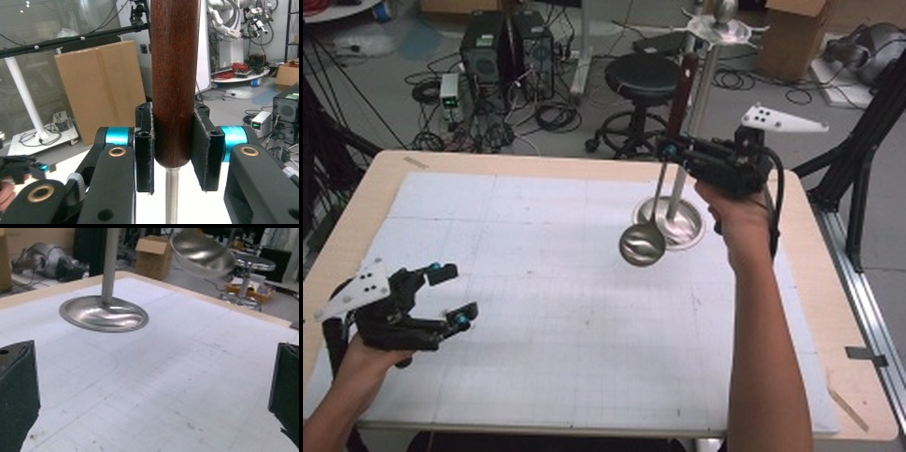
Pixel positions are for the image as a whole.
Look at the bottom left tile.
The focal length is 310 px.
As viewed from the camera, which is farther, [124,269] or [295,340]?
[124,269]

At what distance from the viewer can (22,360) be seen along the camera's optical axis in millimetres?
84

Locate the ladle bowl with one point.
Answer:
[203,250]

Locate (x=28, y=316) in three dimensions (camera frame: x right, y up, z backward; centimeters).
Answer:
(-18.6, 3.7, -46.3)

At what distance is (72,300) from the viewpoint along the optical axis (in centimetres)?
53.0

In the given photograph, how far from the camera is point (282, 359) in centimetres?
9.8

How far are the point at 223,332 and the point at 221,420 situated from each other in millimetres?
239

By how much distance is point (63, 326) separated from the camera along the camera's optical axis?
1.482 feet

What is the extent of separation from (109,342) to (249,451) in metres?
0.226

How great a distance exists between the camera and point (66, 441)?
10.01 inches

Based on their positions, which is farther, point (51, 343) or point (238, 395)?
point (51, 343)

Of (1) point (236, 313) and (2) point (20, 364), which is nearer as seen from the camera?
(2) point (20, 364)

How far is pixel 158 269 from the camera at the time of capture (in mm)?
3030

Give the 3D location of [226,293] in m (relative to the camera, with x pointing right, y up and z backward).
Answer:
(0.688, 0.423, -2.891)

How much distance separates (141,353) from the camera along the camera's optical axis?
415mm

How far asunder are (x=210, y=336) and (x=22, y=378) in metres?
0.440

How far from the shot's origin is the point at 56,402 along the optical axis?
0.969 feet

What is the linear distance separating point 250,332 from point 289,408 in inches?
18.71
